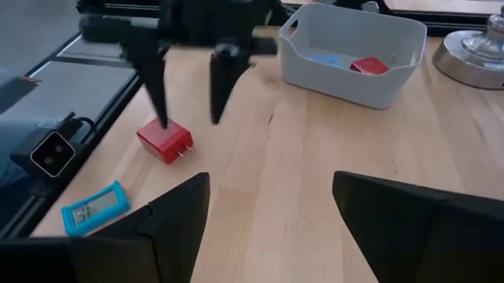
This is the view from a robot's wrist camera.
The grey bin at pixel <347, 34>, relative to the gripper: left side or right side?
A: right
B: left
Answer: A
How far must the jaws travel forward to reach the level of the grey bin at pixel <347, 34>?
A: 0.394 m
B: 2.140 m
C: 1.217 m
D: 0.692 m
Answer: A
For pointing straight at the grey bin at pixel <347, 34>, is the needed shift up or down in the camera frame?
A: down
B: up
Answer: B
